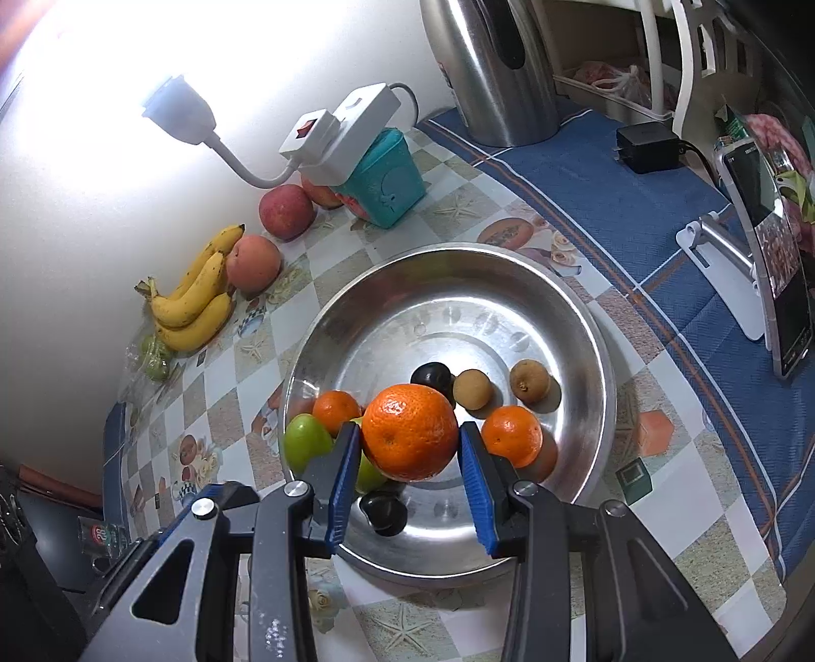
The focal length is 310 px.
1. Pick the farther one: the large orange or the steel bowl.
The steel bowl is further away.
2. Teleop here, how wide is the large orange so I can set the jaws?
Around 0.037 m, I'd say.
